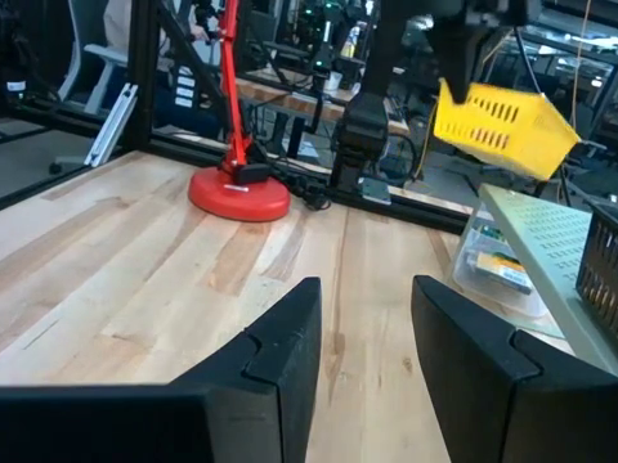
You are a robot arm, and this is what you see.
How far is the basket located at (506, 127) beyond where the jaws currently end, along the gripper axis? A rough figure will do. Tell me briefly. The axial distance from the jaws to the basket located at (506, 127) is 31 cm.
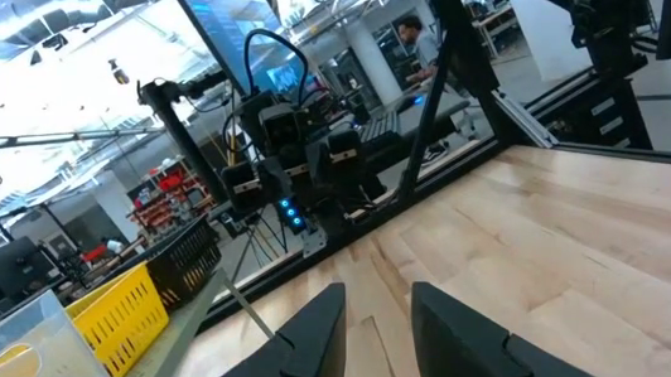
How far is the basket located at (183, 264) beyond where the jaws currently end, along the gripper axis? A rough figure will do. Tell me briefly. The axial distance from the jaws to the basket located at (183, 264) is 27 cm.
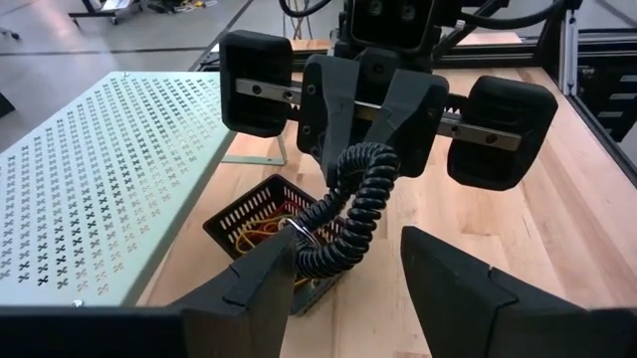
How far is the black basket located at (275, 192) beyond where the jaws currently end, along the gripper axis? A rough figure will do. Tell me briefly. The axial distance from the jaws to the black basket located at (275, 192) is 30 cm.
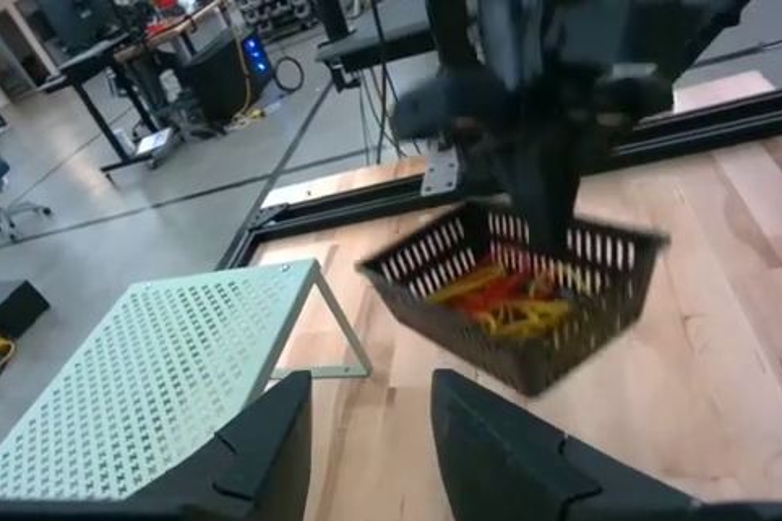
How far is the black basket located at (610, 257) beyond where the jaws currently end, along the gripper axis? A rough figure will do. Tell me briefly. The axial distance from the jaws to the black basket located at (610, 257) is 19 cm.
